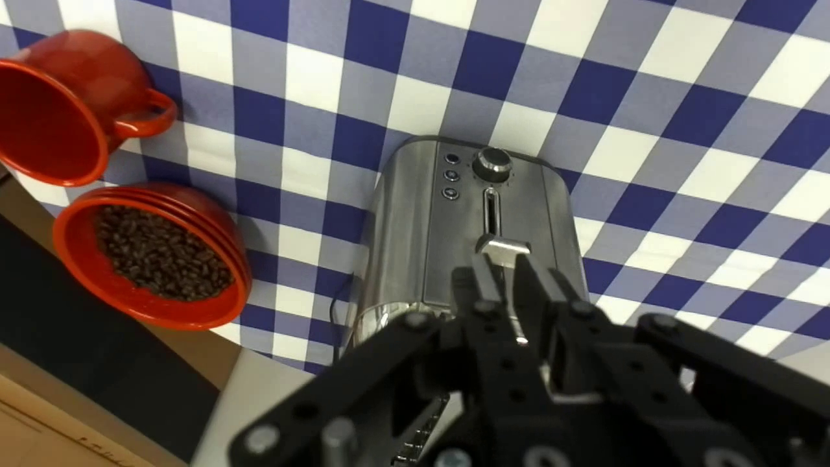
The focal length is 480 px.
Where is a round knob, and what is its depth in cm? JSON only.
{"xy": [492, 164], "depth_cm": 33.0}
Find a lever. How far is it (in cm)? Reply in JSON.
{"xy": [505, 246], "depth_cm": 27.7}
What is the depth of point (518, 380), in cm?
9.4
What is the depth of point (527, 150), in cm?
37.9
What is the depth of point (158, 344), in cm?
92.4
